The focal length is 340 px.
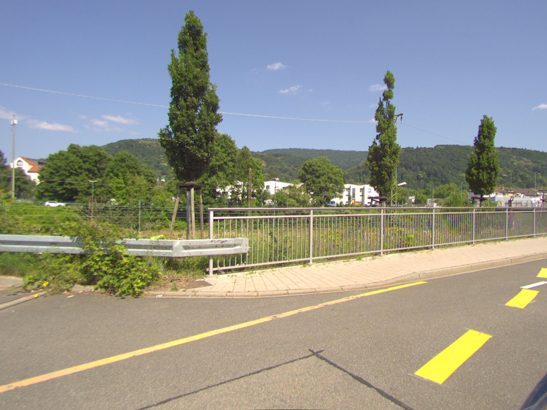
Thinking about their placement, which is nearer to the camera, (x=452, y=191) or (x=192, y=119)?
(x=192, y=119)

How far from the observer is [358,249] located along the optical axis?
9.79 m

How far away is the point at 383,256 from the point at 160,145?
637 centimetres

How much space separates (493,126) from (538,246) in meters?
6.99

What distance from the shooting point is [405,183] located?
30781 mm

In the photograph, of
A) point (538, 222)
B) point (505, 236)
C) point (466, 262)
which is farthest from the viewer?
point (538, 222)

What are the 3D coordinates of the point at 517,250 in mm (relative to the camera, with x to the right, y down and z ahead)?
(7458, 1342, 10064)

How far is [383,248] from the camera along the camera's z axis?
9.37 metres

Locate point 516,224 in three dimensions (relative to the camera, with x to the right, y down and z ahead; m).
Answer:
(9.87, 0.78, 13.35)

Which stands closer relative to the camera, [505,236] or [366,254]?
[366,254]

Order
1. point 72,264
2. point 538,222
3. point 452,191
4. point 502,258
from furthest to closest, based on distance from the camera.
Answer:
1. point 452,191
2. point 538,222
3. point 502,258
4. point 72,264

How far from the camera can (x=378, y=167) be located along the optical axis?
1214 cm

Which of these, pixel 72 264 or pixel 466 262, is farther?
pixel 466 262

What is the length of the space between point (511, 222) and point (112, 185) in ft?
273

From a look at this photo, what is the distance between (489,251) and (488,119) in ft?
29.0

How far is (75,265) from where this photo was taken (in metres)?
6.35

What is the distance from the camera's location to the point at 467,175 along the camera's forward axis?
52.4ft

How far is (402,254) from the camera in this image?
9272 mm

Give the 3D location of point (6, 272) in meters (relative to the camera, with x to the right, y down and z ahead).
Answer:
(-4.68, 1.13, 6.18)

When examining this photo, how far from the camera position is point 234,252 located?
702 centimetres

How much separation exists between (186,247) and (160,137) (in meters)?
3.47

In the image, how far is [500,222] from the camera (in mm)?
12802

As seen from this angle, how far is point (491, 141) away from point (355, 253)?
11232mm
